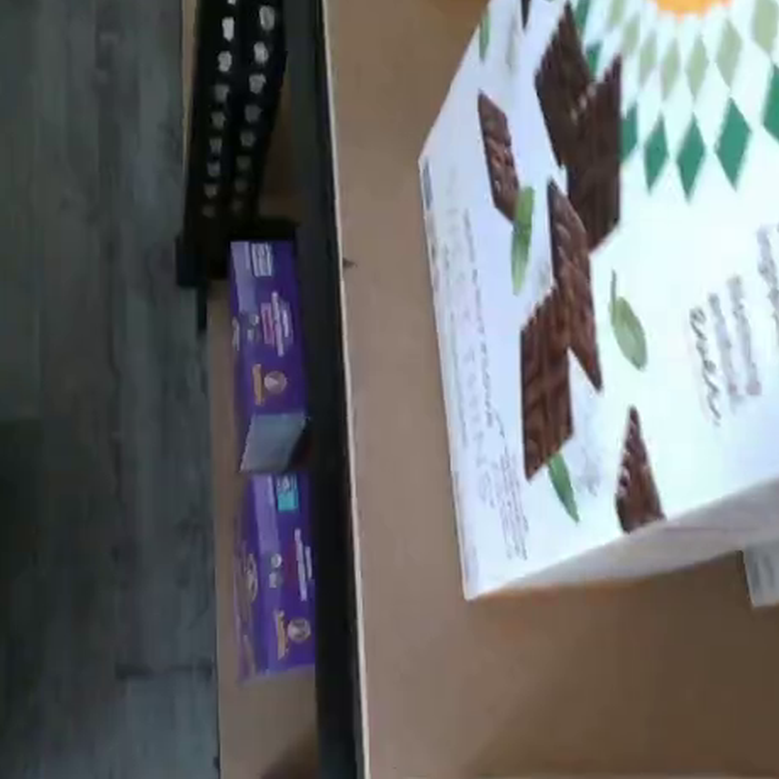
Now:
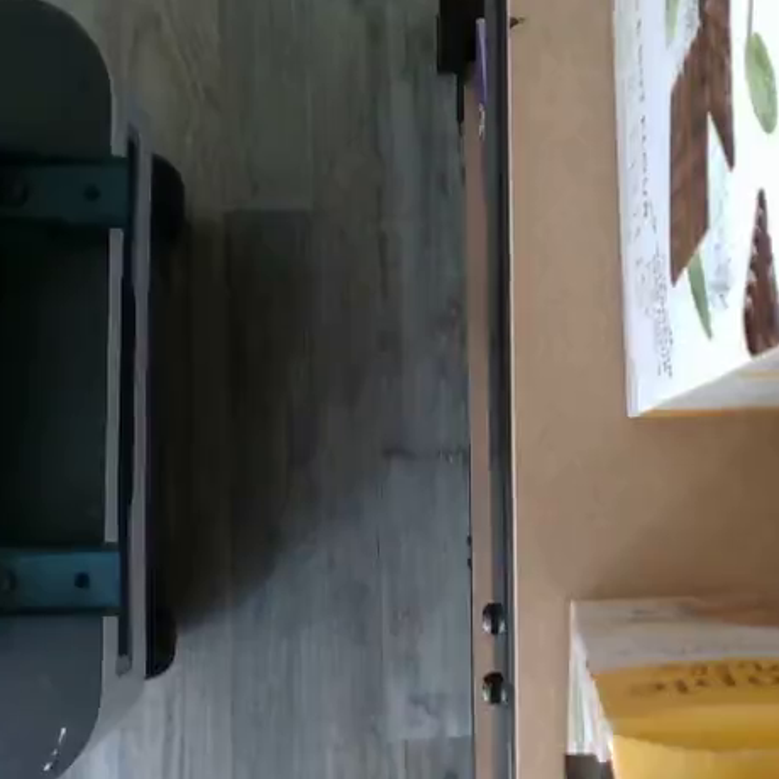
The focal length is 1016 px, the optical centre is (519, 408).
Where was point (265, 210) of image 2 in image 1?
out of view
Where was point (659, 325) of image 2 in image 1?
[510, 515]
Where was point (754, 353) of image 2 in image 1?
[627, 530]
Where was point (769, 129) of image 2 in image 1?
[640, 366]
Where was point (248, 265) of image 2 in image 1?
out of view
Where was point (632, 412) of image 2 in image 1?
[471, 594]
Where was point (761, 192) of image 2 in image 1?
[632, 408]
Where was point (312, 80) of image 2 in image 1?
[41, 290]
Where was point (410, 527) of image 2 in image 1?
[148, 755]
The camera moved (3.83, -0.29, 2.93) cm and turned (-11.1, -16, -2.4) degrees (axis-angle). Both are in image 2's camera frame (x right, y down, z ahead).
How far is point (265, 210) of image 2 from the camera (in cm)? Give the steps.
Same point in image 1: out of view, so can't triangulate
Depth: about 99.4 cm
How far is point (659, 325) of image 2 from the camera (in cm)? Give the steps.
Same point in image 1: (510, 515)
Lens distortion: small
Corrected for the turn = (510, 515) rotated by (11.1, 16, 2.4) degrees = (801, 322)
Shift in x = 801 - 659 = 142 px
Pixels from centre = 801 - 519 = 282 px
Depth = (focal length * move right - pixels from centre * move ahead) / shift = (1016 * 3.83 - 282 * 2.93) / 142 = (3891.28 - 826.26) / 142 = 3065.02 / 142 = 21.6 cm
